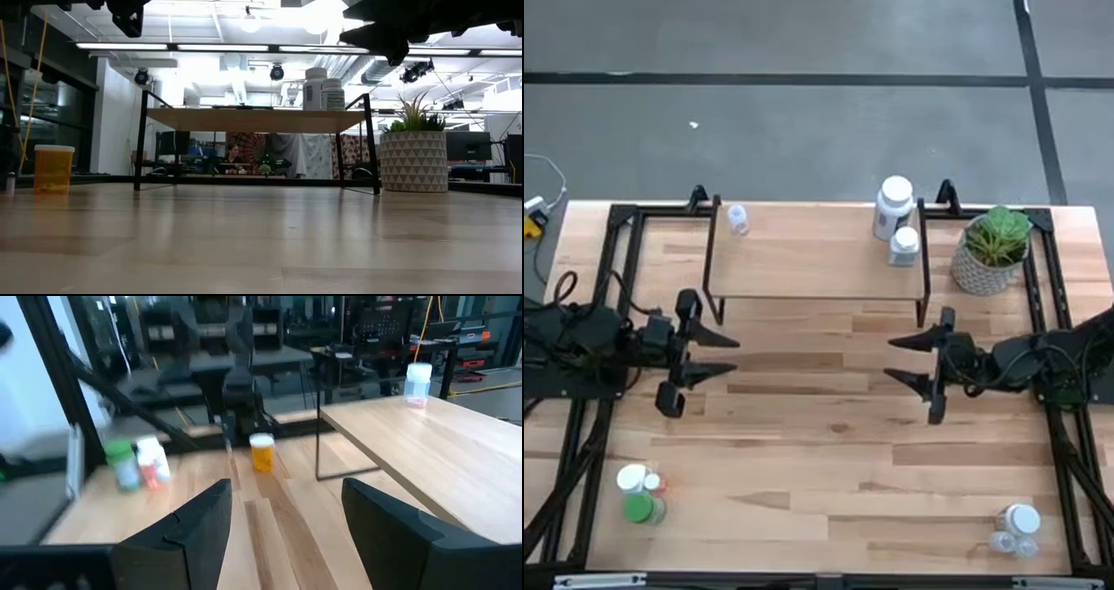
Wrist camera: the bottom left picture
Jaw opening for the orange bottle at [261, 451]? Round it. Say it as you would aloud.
four centimetres

